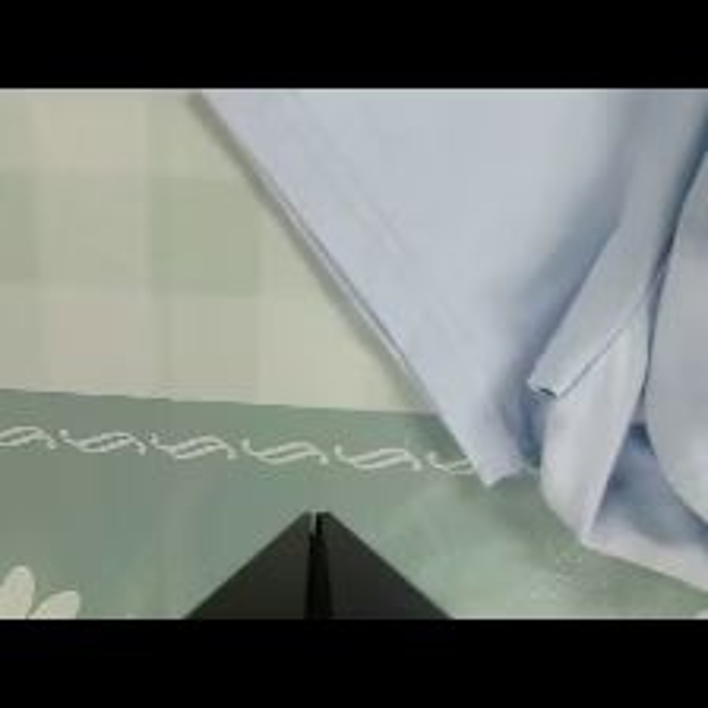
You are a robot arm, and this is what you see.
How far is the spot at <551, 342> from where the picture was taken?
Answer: about 262 mm
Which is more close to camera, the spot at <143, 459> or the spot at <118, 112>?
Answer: the spot at <118, 112>
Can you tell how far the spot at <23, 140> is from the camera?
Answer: about 262 mm
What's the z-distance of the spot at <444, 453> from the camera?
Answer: about 293 mm
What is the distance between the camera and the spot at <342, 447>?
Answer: about 294 mm
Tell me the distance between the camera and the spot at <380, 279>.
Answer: about 272 mm
